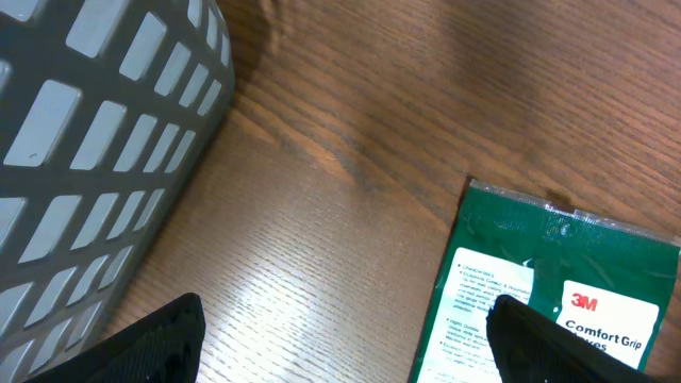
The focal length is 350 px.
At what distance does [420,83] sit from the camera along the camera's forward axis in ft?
0.766

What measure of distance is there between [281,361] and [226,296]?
58 mm

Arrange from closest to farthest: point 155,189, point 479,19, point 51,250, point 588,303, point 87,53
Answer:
point 87,53, point 51,250, point 155,189, point 588,303, point 479,19

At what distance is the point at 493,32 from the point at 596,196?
0.129m

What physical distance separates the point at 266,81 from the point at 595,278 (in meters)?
0.249

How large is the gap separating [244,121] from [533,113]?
0.642ft

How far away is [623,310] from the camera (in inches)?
8.30

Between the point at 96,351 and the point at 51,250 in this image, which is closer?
the point at 96,351

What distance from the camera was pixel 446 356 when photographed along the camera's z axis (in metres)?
0.217

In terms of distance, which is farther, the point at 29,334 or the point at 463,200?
the point at 463,200

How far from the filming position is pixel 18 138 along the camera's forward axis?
92 millimetres

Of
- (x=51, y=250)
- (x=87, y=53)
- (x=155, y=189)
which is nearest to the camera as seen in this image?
(x=87, y=53)

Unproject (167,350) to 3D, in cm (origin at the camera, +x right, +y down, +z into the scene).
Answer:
(-4.1, 3.7, 7.9)

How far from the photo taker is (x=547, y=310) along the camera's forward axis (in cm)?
21.2

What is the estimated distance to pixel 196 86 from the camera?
0.164 m

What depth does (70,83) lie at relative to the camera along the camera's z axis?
99 millimetres

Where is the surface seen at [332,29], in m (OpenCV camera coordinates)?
(-0.008, -0.112, 0.237)

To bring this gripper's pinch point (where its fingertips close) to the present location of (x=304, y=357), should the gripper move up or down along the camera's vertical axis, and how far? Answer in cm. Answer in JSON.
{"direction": "down", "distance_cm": 7.8}

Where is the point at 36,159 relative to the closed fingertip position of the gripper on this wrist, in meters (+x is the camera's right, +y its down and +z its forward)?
(-0.089, -0.043, 0.005)

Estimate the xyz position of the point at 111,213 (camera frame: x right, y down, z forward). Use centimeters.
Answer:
(-10.2, 0.9, 15.0)

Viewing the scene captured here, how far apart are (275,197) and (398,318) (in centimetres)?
11.6

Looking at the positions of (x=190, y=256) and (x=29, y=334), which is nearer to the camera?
(x=29, y=334)

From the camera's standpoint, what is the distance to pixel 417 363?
221 mm

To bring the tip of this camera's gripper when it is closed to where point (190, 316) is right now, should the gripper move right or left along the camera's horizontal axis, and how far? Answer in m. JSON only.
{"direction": "left", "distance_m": 0.040}

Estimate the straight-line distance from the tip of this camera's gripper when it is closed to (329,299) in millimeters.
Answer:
143

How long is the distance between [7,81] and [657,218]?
0.322 m

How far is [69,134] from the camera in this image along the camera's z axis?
10.7cm
